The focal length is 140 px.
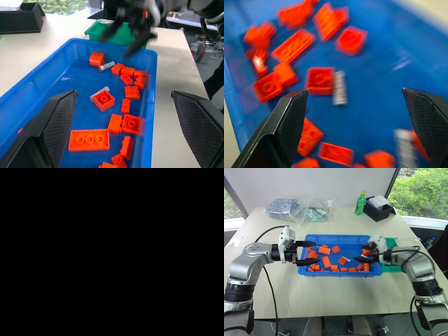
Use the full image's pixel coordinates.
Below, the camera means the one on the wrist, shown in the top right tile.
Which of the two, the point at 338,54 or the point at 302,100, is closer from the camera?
the point at 302,100

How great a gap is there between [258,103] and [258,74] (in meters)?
0.044

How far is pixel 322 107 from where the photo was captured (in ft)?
0.533

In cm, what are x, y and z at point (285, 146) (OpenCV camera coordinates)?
(-2.3, 2.9, 6.4)

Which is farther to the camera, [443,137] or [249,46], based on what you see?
[249,46]

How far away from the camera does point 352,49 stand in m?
0.191

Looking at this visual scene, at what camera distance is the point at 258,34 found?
0.216 m

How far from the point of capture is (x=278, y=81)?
0.570ft

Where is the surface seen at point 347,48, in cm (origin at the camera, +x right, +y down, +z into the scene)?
(1.9, -5.0, 19.5)

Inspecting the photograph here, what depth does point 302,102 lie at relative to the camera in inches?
3.52

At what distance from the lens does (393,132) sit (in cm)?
13.9

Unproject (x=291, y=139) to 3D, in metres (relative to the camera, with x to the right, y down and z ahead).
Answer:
(-0.022, 0.028, 0.070)

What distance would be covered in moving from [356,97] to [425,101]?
0.094 meters

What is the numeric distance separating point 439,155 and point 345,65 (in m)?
0.143

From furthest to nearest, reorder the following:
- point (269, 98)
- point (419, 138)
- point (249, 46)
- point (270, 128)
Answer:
point (249, 46)
point (269, 98)
point (419, 138)
point (270, 128)

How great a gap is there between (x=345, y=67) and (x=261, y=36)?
0.468 ft

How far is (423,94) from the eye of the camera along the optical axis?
81 mm

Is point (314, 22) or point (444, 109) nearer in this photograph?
point (444, 109)

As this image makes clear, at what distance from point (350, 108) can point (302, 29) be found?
15.7cm

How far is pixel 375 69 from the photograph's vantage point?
0.185m

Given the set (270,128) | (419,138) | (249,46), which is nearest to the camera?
(270,128)

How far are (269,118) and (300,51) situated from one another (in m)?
0.155

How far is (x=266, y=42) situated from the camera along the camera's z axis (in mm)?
215
